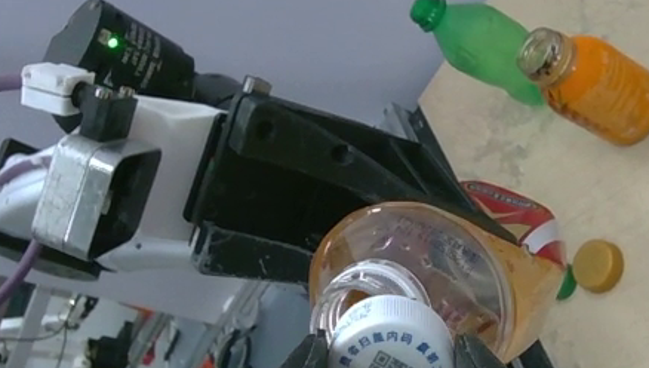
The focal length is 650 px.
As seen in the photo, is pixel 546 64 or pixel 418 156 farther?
pixel 546 64

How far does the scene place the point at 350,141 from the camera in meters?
0.29

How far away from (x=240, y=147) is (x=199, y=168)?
2.8 cm

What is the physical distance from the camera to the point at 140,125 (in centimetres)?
26.2

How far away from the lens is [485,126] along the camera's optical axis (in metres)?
0.67

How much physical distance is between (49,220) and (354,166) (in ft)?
0.37

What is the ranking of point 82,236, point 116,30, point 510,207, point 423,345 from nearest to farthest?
point 423,345
point 82,236
point 510,207
point 116,30

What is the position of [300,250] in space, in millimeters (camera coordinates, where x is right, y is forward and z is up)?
(-10, 278, -28)

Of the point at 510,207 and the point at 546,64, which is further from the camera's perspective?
the point at 546,64

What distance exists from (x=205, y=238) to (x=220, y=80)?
124 mm

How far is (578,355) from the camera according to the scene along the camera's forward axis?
46.8cm

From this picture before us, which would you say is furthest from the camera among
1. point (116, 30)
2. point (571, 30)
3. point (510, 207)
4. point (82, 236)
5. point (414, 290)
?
point (571, 30)

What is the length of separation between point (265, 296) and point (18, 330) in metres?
0.57

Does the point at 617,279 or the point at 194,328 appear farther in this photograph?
the point at 194,328

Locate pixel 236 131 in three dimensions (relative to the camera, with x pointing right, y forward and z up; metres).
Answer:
(-0.034, 0.262, 0.021)

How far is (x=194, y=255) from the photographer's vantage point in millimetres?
275

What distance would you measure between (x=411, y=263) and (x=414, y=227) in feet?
0.04

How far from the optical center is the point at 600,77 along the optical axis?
43.5 cm

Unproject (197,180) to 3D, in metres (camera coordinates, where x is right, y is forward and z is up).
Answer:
(-0.052, 0.277, 0.002)

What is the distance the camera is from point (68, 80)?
24.2 cm

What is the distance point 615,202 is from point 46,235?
40.6cm

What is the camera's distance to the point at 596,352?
1.490ft

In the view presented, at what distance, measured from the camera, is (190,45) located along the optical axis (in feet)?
2.53
